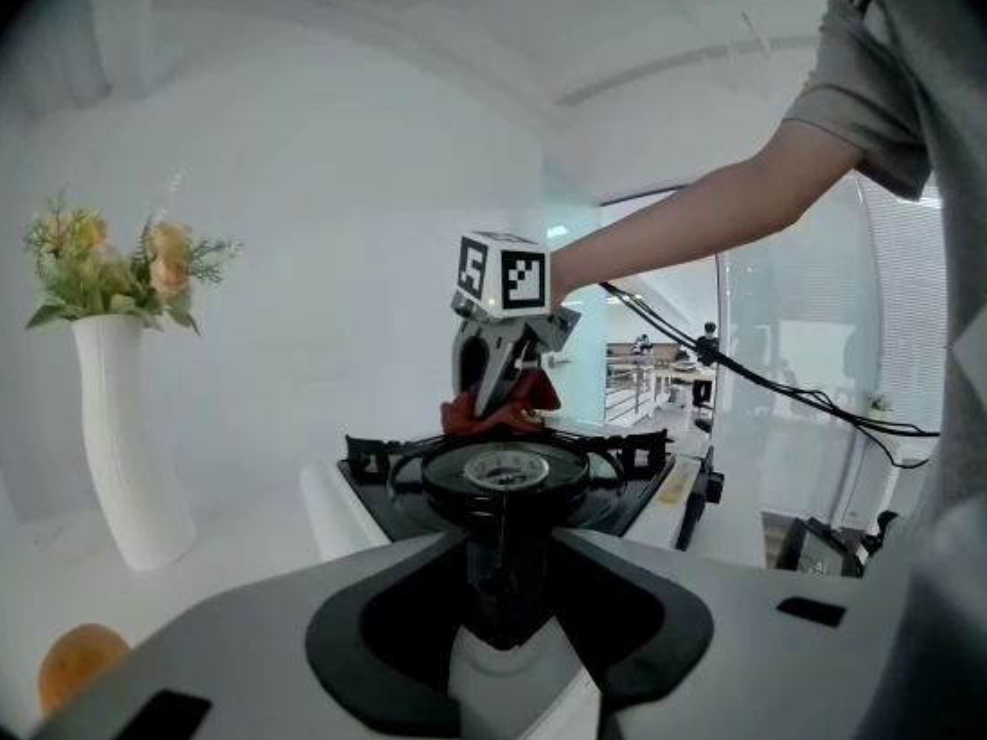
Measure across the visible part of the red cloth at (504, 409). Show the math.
Physical size ~ 15.0 cm
Edge pixels: (445, 431), (555, 391)
Size in pixels = sqrt((555 - 445)**2 + (431 - 391)**2) = 117 px
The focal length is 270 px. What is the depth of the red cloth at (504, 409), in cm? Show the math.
Depth = focal length * physical size / size in pixels = 270 * 15.0 / 117 = 34.6 cm
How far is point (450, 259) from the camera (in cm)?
105.6
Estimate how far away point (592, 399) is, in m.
2.020
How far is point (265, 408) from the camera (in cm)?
64.5
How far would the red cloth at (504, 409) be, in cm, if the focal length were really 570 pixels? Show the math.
Depth = focal length * physical size / size in pixels = 570 * 15.0 / 117 = 73.1 cm
